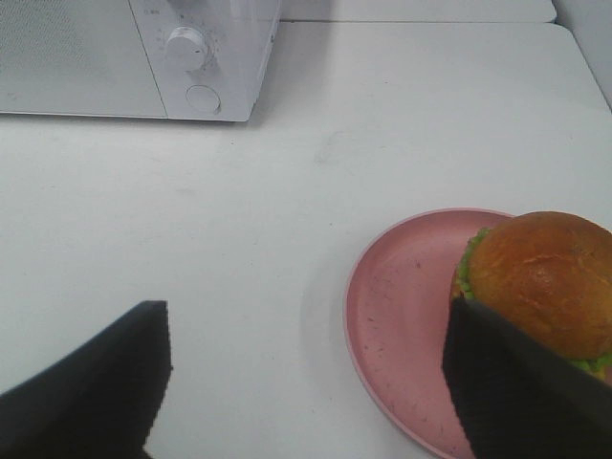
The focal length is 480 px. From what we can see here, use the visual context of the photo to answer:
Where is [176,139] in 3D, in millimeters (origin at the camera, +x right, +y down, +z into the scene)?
(-145, -81, 539)

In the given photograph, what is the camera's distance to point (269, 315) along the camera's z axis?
39.0cm

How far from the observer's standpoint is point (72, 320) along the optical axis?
15.56 inches

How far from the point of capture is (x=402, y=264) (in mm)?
414

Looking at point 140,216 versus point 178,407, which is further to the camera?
point 140,216

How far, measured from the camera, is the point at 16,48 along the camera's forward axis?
1.580 feet

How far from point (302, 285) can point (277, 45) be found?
387 mm

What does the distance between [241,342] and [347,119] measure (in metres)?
0.29

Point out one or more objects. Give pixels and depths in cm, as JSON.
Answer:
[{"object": "shallow round pink plate", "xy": [403, 296], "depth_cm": 39.3}, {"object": "round golden-brown burger", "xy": [539, 283], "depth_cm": 28.9}]

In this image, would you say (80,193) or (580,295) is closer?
(580,295)

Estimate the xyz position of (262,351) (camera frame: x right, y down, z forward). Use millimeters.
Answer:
(-33, 108, 370)

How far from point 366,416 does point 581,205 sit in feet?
0.95

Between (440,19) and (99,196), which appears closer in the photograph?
(99,196)

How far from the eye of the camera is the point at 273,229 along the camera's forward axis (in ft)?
1.47

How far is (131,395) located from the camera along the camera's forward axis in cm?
9.7

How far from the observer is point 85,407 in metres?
0.08

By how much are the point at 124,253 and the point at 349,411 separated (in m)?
0.24

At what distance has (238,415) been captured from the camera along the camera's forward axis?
1.115 feet
